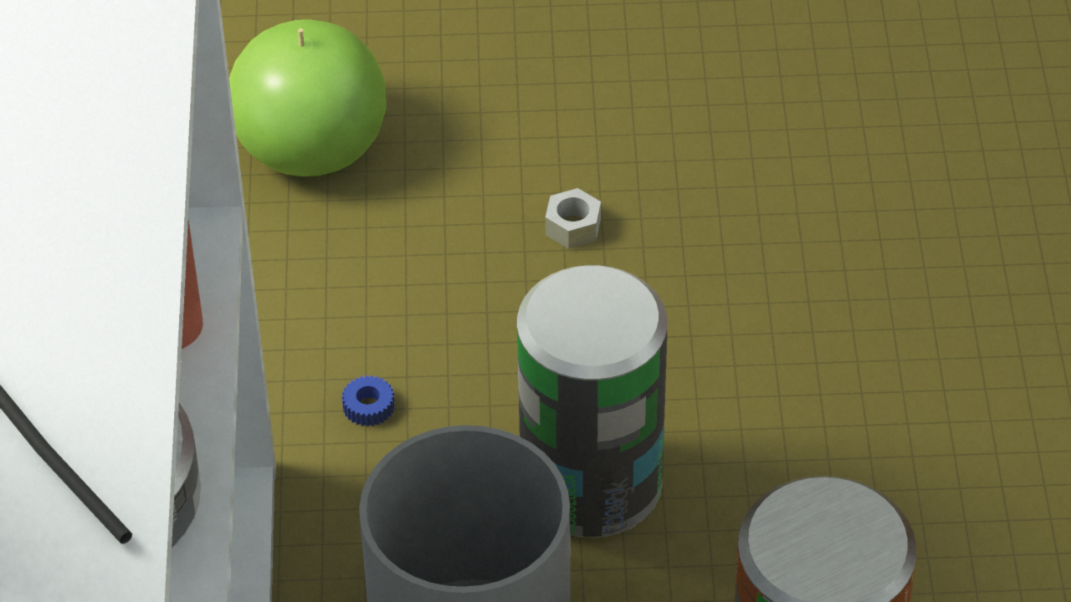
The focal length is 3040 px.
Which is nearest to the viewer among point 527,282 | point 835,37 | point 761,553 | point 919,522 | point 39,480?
point 39,480

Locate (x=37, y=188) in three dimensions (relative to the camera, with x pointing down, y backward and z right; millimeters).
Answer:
(-39, -1048, -172)

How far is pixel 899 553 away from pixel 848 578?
2.5cm

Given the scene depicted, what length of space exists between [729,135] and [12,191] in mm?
597

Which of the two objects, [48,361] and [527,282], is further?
[527,282]

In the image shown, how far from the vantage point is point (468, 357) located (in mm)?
1475

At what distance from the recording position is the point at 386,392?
4.756ft

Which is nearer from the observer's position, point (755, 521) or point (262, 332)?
point (755, 521)

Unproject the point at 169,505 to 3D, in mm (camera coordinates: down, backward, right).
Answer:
(64, -957, -115)

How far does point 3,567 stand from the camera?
94.1 centimetres

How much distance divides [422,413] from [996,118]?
352 millimetres

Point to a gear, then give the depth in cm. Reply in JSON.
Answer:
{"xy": [368, 391], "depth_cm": 145.6}

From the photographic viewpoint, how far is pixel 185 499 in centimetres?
115.5

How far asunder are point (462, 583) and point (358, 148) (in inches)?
10.15

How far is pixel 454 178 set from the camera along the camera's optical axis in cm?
155.4

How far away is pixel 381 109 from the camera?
1530mm

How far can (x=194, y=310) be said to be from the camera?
1.225 metres

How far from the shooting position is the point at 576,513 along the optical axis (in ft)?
4.543
